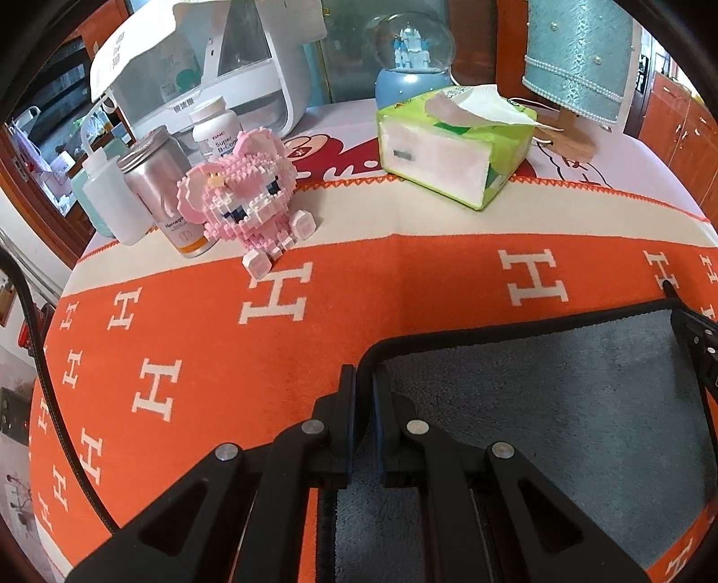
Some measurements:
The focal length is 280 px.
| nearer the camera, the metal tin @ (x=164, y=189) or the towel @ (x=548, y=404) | towel |
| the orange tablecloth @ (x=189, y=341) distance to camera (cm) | 16.9 |
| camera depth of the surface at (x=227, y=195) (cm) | 14.2 |
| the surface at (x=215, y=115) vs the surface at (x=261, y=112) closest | surface at (x=215, y=115) |
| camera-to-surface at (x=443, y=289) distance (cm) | 16.2 |
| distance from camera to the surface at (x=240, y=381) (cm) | 14.9 |
